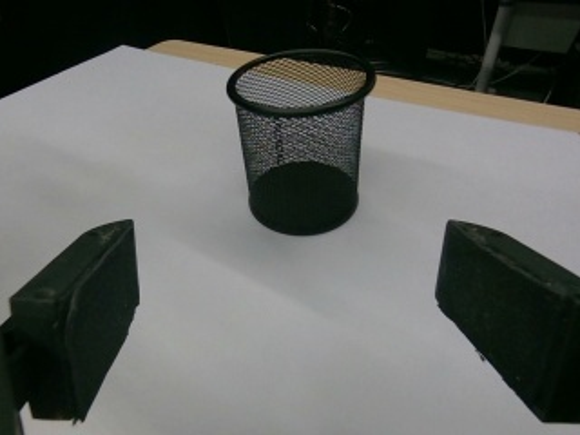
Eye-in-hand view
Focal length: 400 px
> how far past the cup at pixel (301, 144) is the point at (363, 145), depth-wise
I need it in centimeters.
about 12.9 centimeters
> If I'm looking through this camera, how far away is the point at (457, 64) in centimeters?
about 192.2 centimeters
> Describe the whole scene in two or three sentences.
A round black mesh container stands upright on a white surface, with a strip of light wood showing along the far edge. Two dark gripper fingers reach in from the left and right sides of the view. The background beyond the table is mostly dark.
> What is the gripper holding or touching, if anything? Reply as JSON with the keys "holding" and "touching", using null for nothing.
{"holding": null, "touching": null}
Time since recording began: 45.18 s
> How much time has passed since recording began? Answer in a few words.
45.18 s
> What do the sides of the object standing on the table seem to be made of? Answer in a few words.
Black wire mesh, likely metal
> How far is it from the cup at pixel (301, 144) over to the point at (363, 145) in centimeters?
about 14.3 centimeters
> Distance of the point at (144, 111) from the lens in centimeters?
about 43.0 centimeters
